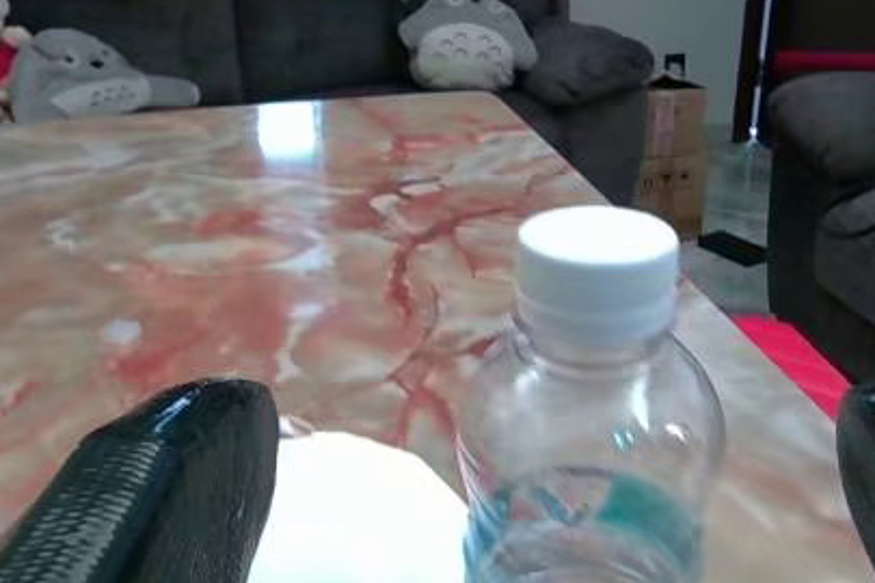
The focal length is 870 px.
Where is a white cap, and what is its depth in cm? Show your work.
Position in the image: (597, 266)
Opposite edges: (517, 276), (677, 276)
Size in pixels = 677 - 517 = 160 px
Actual size ≈ 2.7 cm
Distance = focal length · actual size / size in pixels = 870 · 2.7 / 160 = 14.7 cm
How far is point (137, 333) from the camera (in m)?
0.401
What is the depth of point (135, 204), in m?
0.567
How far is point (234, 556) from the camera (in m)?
0.087
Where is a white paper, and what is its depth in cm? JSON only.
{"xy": [357, 562], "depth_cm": 22.9}
